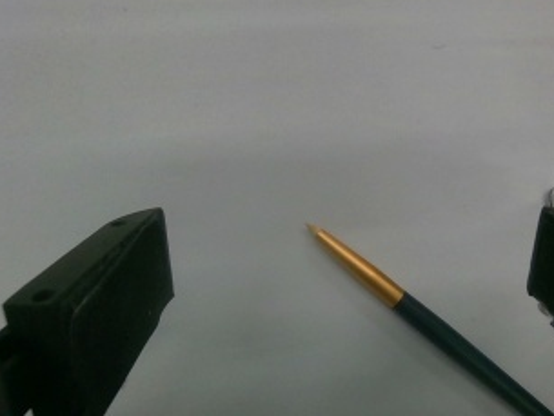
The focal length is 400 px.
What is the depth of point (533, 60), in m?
0.184
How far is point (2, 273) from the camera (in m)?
0.120
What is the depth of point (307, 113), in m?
0.156
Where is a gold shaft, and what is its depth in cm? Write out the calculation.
Location: (367, 275)
Edges: (308, 225), (399, 300)
Span in the image = sqrt((399 - 308)^2 + (300 - 225)^2) = 118 px
Physical span: about 4.0 cm
Depth = focal length * physical span / span in the image = 400 * 4.0 / 118 = 13.6 cm
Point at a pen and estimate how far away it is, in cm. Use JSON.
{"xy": [435, 329], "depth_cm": 13.2}
